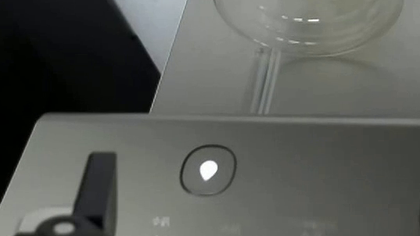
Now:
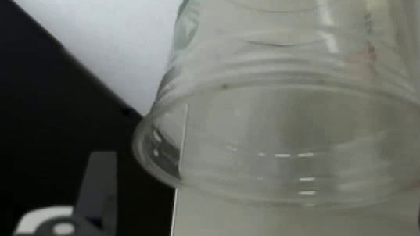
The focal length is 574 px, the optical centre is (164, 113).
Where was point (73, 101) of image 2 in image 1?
[96, 13]
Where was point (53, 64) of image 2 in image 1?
out of view
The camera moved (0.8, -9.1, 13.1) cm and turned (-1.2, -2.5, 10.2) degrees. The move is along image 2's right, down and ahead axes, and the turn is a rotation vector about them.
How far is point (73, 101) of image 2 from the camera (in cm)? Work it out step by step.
Same point in image 1: (96, 13)
Lens distortion: small
Without the rotation = (96, 13) rotated by (1.2, 2.5, -10.2) degrees = (103, 13)
Disparity in y = 13 − 101 = -88 px
Pixels from centre = 13 − 113 = -100 px
Depth = (focal length × move down − pixels from centre × move ahead) / disparity = (574 × (-9.1) − (-100) × 13.1) / (-88) = (-5223.4 − (-1310)) / (-88) = -3913.4 / (-88) = 44.5 cm
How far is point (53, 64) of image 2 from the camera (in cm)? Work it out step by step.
Same point in image 1: out of view, so can't triangulate
Depth ≈ 42.4 cm
